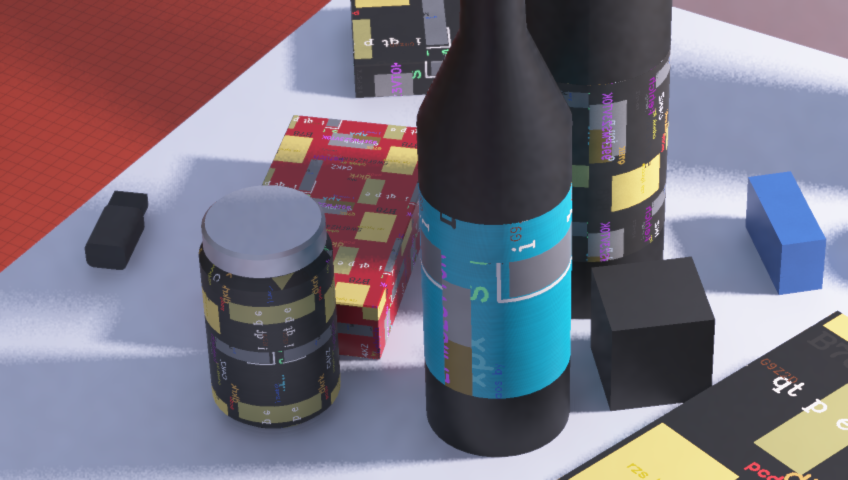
Ranking the spot at (252, 178) and the jar at (269, 306) by depth, the farther comes out as the spot at (252, 178).
The distance of the plug at (117, 231) from the jar at (269, 306) is about 20 centimeters.
The plug at (117, 231) is at a depth of 150 centimeters.
In this image, the depth of the block at (651, 332) is roughly 136 centimeters.
